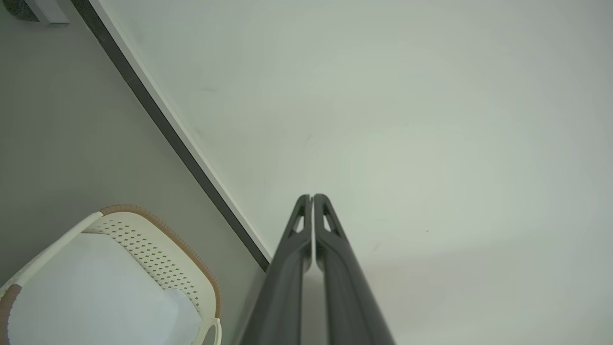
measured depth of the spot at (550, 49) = 0.443 m
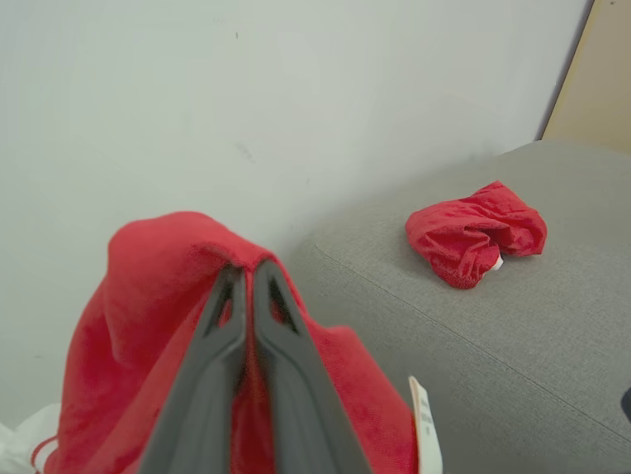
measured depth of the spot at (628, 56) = 1.426 m
